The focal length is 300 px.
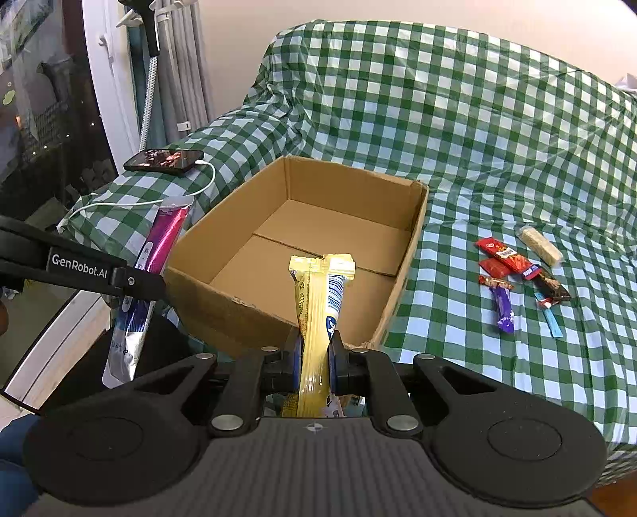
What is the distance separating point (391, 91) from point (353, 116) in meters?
0.127

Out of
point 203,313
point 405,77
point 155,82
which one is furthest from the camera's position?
point 155,82

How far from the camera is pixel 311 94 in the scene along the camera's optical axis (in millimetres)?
720

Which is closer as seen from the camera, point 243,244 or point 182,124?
point 243,244

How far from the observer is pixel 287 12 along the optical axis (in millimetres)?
711

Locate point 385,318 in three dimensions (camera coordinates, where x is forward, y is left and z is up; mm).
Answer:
(273, -66, -50)

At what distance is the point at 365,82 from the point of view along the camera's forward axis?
26.46 inches

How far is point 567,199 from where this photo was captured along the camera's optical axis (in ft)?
1.903

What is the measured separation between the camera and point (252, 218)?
0.511 meters

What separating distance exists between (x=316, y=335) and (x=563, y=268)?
24.88 inches

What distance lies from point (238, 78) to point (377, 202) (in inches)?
33.34

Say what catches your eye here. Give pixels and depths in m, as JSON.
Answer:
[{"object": "yellow snack packet", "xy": [319, 306], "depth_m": 0.141}]

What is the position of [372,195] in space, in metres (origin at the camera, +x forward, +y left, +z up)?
(0.521, -0.102, 0.128)

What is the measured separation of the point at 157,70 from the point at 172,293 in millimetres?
768

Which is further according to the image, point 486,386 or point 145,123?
point 145,123

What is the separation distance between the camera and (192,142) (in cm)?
54.7

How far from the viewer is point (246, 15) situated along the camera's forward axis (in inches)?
29.72

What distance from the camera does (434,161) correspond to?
0.695 m
